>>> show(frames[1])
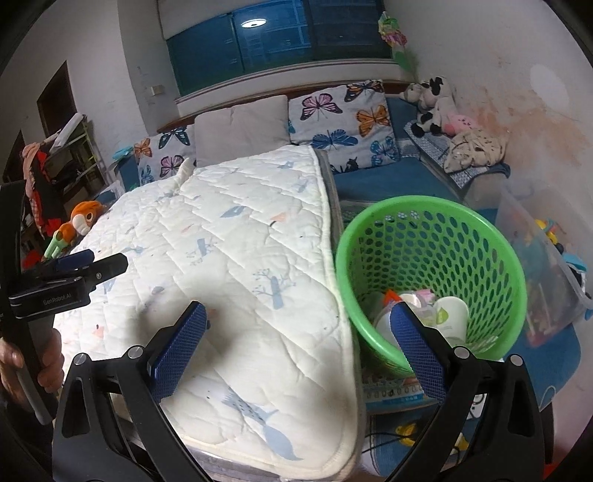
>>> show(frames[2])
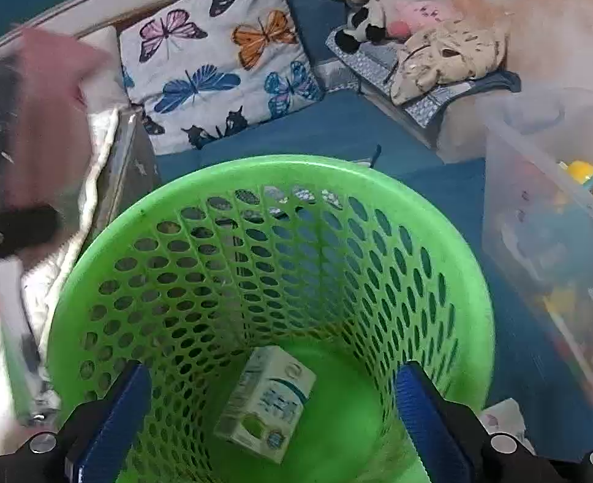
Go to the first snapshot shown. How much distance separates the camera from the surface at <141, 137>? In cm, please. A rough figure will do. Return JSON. {"value_cm": 135}
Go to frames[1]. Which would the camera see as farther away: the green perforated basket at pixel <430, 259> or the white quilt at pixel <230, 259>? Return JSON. {"value": "green perforated basket"}
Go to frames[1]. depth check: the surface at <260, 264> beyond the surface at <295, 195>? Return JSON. {"value": false}
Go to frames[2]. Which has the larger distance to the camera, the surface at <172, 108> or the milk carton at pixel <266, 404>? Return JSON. {"value": "surface at <172, 108>"}
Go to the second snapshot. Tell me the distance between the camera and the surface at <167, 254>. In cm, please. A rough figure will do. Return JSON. {"value_cm": 29}
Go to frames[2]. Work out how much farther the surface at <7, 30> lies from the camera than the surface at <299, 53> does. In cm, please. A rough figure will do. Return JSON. {"value_cm": 30}
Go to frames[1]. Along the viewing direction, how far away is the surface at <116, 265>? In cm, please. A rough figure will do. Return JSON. {"value_cm": 15}
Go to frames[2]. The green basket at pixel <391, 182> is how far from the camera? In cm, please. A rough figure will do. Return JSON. {"value_cm": 26}
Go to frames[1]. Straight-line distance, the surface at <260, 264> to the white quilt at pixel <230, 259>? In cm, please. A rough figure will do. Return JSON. {"value_cm": 5}
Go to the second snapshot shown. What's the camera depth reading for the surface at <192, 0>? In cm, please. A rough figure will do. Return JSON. {"value_cm": 96}
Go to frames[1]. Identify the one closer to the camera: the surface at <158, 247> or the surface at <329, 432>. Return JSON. {"value": "surface at <329, 432>"}
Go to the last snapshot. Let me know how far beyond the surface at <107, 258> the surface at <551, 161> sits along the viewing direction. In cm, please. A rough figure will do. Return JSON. {"value_cm": 10}
